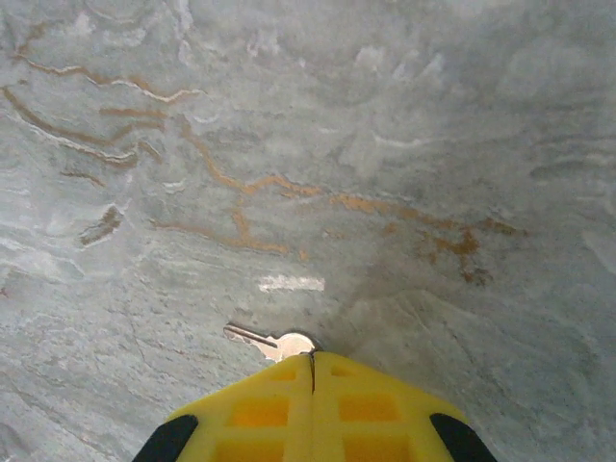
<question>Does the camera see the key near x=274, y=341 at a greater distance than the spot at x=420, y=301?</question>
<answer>Yes</answer>
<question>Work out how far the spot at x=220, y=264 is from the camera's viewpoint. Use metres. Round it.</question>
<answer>0.10 metres</answer>
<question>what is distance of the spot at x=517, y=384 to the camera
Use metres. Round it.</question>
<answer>0.08 metres</answer>
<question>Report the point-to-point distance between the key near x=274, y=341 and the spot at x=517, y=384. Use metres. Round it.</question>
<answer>0.06 metres</answer>
